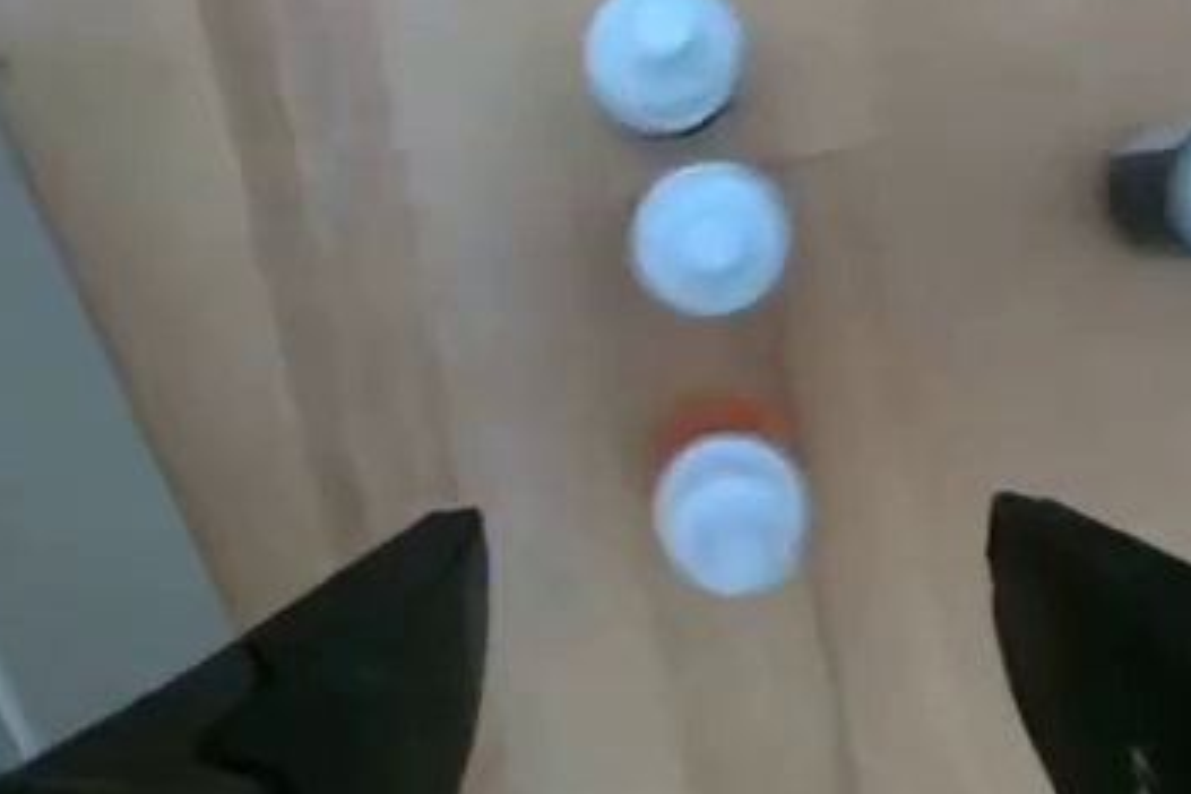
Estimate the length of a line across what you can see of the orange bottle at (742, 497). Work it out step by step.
True span ~ 1.7 cm
Edges: (656, 497), (805, 497)
Apparent span = 805 - 656 = 149 px
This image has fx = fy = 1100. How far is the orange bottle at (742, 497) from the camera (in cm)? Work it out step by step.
Depth = focal length * true span / apparent span = 1100 * 1.7 / 149 = 12.6 cm
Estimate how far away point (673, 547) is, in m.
0.123
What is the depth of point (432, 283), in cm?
16.1
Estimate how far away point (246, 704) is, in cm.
6.7
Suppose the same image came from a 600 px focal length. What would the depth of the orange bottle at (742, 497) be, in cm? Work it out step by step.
Depth = focal length * true span / apparent span = 600 * 1.7 / 149 = 6.8 cm
